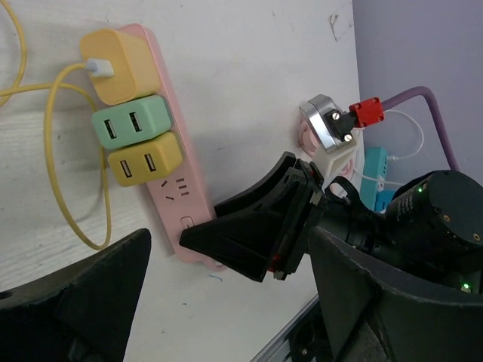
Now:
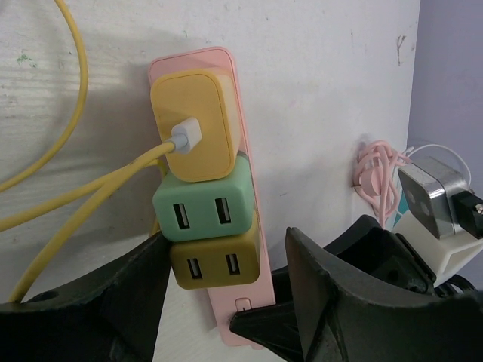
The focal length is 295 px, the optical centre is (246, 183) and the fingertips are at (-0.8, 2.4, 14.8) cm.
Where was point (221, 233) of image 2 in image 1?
[138, 139]
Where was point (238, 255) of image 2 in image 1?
[151, 154]
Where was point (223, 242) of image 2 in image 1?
[141, 146]
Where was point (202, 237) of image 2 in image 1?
[127, 144]
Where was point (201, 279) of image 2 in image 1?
[132, 176]
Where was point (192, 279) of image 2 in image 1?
[126, 178]
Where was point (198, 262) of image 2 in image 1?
[127, 162]
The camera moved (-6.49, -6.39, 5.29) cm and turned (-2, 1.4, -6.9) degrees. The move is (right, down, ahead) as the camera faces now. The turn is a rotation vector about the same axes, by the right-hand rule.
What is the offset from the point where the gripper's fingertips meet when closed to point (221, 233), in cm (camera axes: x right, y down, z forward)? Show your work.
Match in image 1: (138, 139)
Lens distortion: small
Corrected for the turn = (138, 139) rotated by (2, -1.4, 6.9) degrees = (136, 115)
Disparity in y = 115 - 233 = -118 px
Pixels from centre = 115 - 183 = -68 px
Depth = (focal length · move down - pixels from centre · move ahead) / disparity = (295 · (-6.39) - (-68) · 5.29) / (-118) = (-1885.05 - (-359.72)) / (-118) = -1525.33 / (-118) = 12.9 cm
Right of the camera = (x - centre x) · depth / focal length = (221 - 246) · 12.9 / 295 = -1.1 cm
Down from the camera = (y - centre y) · depth / focal length = (233 - 183) · 12.9 / 295 = 2.2 cm
From the fingertips = (right, down, depth) - fingertips = (-1.1, 2.2, 12.9) - (-0.8, 2.4, 14.8) = (-0.3, -0.2, -1.9) cm
If I closed now, would that point be between the fingertips? maybe
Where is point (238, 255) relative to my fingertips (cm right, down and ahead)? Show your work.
Match in image 1: (151, 154)
Lens distortion: small
Corrected for the turn = (151, 154) rotated by (2, -1.4, 6.9) degrees = (147, 132)
Disparity in y = 132 - 255 = -123 px
Pixels from centre = 132 - 183 = -51 px
Depth = (focal length · move down - pixels from centre · move ahead) / disparity = (295 · (-6.39) - (-51) · 5.29) / (-123) = (-1885.05 - (-269.79)) / (-123) = -1615.26 / (-123) = 13.1 cm
Right of the camera = (x - centre x) · depth / focal length = (238 - 246) · 13.1 / 295 = -0.4 cm
Down from the camera = (y - centre y) · depth / focal length = (255 - 183) · 13.1 / 295 = 3.2 cm
From the fingertips = (right, down, depth) - fingertips = (-0.4, 3.2, 13.1) - (-0.8, 2.4, 14.8) = (0.4, 0.8, -1.7) cm
If I closed now, would that point be between the fingertips? yes
